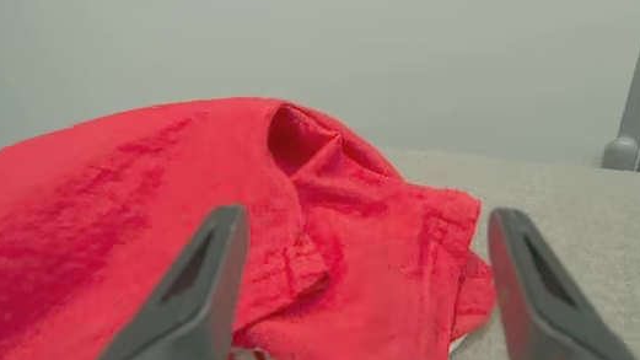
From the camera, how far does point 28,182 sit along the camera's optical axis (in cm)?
24.2

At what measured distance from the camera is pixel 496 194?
0.38m

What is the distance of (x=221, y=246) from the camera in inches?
3.74

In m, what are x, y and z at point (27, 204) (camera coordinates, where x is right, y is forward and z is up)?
(-0.112, 0.236, -0.010)

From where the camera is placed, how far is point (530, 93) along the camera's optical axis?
0.72 m

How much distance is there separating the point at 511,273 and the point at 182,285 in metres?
0.05

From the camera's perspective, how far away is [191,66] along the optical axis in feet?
2.63

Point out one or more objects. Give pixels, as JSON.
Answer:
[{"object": "red garment", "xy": [152, 277]}]

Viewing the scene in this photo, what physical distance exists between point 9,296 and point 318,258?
11.9 cm

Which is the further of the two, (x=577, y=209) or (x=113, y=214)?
(x=577, y=209)

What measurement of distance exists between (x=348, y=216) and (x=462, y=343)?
0.275 feet

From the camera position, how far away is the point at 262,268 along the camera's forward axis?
222 millimetres

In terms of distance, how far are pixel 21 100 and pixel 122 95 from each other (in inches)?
6.42

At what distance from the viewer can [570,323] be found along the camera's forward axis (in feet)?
0.26

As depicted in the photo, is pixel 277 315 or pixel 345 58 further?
pixel 345 58

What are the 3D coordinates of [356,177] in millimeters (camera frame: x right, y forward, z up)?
(17, 274, 1)

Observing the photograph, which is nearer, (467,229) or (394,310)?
(394,310)

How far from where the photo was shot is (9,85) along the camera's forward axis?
0.88m
